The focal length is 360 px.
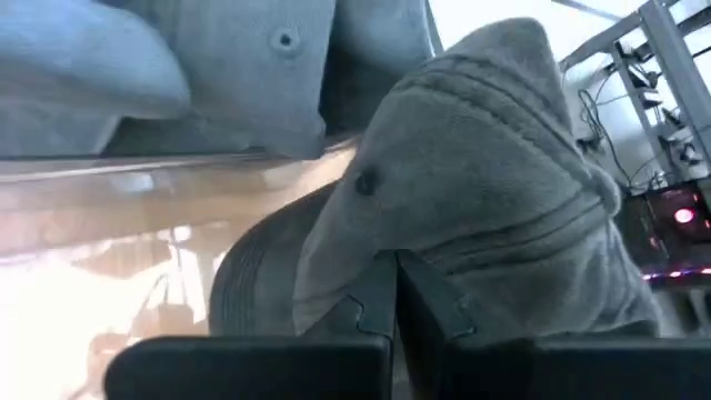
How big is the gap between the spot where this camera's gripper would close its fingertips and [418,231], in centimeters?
1.4

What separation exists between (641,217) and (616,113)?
0.845m

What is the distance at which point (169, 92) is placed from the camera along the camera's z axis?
98mm

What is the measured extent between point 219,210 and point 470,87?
0.182m

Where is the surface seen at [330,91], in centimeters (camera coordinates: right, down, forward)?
(-1.0, -4.1, 13.2)

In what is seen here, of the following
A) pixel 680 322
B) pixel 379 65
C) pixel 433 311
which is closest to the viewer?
pixel 433 311

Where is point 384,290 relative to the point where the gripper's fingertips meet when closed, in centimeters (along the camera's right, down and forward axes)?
(-0.4, 0.0, -3.3)

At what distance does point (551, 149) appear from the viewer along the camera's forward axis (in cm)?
10.2

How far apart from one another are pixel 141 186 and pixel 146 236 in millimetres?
31

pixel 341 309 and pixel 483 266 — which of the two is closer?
pixel 341 309

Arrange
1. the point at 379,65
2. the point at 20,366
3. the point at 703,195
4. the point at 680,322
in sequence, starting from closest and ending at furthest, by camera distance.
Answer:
the point at 379,65
the point at 20,366
the point at 703,195
the point at 680,322

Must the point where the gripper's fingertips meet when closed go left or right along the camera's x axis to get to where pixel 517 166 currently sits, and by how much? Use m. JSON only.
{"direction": "right", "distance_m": 0.035}

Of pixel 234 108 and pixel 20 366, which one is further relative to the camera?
pixel 20 366

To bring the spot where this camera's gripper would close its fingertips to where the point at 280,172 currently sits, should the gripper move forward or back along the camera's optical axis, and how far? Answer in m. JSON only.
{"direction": "forward", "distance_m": 0.148}

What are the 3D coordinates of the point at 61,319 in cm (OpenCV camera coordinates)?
(-15.1, 6.0, 18.1)

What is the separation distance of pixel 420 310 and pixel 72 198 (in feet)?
0.701

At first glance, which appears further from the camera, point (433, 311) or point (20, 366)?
point (20, 366)

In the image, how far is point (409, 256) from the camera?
0.323ft

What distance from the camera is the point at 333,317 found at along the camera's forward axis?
6.5 centimetres

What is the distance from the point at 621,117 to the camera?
7.616 ft

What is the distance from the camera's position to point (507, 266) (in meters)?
0.105

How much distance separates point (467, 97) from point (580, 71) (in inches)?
112.40

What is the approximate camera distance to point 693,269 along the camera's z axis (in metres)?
1.720

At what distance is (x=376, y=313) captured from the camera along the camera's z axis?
0.066 metres

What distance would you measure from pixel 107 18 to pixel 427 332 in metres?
0.105

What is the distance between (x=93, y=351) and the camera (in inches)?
7.20

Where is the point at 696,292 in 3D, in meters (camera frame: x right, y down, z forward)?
(2.008, 0.530, 2.095)
